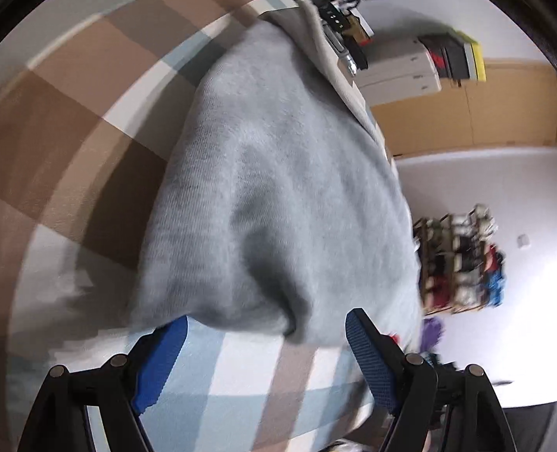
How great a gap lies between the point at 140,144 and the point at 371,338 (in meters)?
0.141

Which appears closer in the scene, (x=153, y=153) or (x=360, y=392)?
(x=153, y=153)

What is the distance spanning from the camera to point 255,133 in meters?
0.129

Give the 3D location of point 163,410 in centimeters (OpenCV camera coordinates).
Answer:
(-6.2, 9.9, 9.0)

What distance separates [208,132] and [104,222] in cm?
6.4

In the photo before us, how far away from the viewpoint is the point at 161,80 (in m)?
0.115

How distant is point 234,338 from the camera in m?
0.135

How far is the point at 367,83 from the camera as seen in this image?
1.212 meters

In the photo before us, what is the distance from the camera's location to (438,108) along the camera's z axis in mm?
1531

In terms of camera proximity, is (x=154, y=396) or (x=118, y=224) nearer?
(x=154, y=396)

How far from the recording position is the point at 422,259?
4.532ft

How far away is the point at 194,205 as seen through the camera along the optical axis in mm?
94

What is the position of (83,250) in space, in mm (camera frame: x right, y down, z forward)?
(-84, 8, 79)

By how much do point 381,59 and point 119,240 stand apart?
1.513 m

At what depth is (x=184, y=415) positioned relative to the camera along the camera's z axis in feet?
0.322

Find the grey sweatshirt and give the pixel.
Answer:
(278, 186)

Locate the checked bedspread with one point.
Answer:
(83, 112)

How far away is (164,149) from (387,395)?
0.495 feet

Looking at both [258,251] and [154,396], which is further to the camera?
[258,251]
